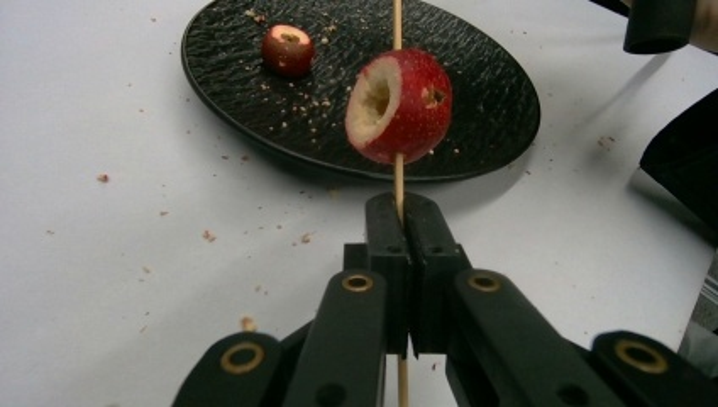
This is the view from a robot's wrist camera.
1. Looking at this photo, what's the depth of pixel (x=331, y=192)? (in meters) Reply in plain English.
The depth is 0.173m.
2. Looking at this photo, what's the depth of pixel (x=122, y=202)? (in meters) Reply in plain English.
The depth is 0.149m.
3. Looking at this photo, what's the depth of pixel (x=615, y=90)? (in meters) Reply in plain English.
The depth is 0.302m.
